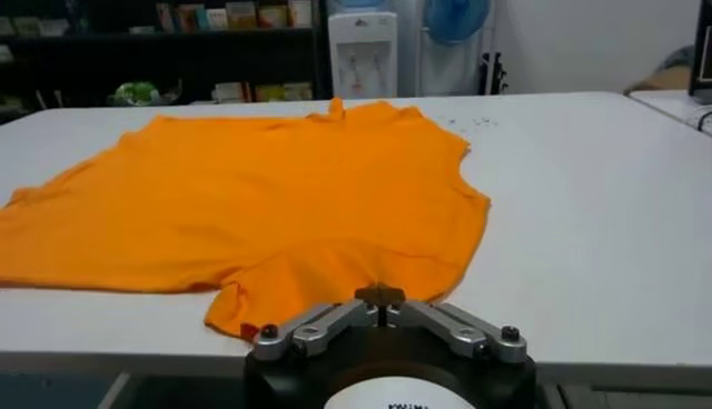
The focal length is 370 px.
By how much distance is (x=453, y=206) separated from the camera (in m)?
0.374

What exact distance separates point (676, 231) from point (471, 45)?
183.6cm

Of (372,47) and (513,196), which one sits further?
(372,47)

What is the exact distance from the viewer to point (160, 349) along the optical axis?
243 mm

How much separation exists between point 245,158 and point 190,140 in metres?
0.126

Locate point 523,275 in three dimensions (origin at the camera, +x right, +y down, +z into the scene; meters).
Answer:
(0.129, 0.055, 0.288)

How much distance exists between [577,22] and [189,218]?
216.2 centimetres

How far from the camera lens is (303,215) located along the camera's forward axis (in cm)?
37.7

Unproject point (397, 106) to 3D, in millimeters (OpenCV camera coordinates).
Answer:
(72, -192, 699)

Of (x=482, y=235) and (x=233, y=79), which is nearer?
(x=482, y=235)

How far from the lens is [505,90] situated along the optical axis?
202.7 cm

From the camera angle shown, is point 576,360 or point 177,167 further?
point 177,167

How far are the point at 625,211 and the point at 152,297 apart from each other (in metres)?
0.436

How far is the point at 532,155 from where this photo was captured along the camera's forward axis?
476 mm

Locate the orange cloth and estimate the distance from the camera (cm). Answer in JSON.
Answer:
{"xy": [279, 200], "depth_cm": 40.5}

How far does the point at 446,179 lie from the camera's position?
0.422 metres

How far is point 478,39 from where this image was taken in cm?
188.6

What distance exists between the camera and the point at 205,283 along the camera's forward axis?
0.292m
